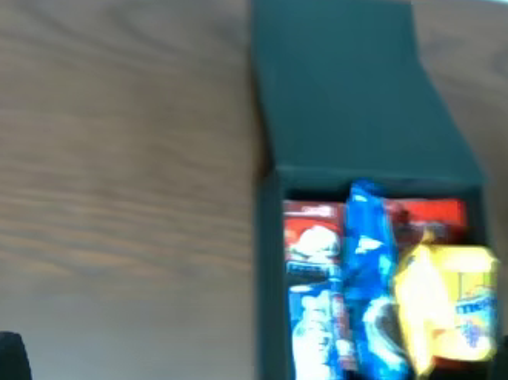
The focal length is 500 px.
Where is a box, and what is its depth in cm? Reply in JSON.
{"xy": [354, 114], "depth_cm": 47.0}
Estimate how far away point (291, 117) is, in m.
0.448
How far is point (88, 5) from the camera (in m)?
0.474
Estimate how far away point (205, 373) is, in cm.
42.4
